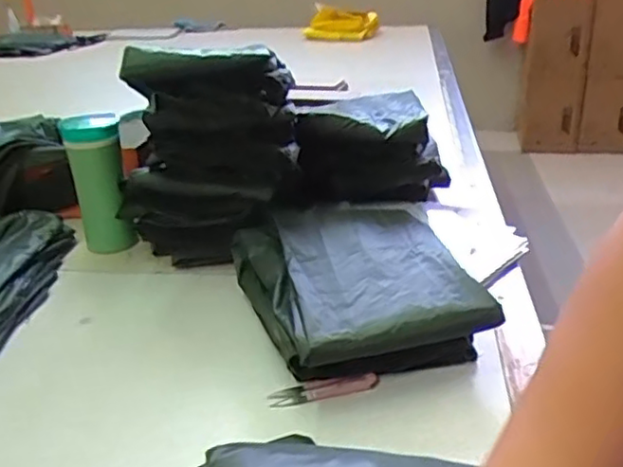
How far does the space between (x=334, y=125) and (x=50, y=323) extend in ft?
1.452

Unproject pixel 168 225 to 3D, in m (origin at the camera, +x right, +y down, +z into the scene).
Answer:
(-0.181, -0.010, 0.818)

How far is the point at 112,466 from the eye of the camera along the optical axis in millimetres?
551

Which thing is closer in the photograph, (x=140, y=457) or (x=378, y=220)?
(x=140, y=457)

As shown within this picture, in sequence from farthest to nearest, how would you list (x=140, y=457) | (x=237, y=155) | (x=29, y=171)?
(x=29, y=171)
(x=237, y=155)
(x=140, y=457)

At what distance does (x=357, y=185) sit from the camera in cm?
91.7

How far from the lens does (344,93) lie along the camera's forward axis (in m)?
1.938

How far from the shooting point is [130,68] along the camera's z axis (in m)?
0.745

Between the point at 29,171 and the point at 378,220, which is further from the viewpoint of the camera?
the point at 29,171

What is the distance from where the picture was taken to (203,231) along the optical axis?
2.701 feet

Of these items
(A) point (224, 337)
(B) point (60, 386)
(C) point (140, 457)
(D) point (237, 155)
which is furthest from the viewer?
(D) point (237, 155)

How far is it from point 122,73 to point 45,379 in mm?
351

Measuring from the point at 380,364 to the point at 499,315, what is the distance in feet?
0.425

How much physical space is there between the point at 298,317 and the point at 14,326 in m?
0.332

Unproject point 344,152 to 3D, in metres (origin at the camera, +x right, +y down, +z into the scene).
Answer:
(0.046, -0.112, 0.893)

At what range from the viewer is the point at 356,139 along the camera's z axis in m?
0.905

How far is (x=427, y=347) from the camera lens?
62.3 centimetres

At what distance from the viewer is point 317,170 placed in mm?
875

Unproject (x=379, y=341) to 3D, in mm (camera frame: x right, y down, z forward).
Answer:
(64, 101, 608)

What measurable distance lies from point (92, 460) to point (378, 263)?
0.349 m

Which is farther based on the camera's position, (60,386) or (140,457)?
(60,386)

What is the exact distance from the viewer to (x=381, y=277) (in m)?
0.691

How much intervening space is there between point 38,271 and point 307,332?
1.358 feet
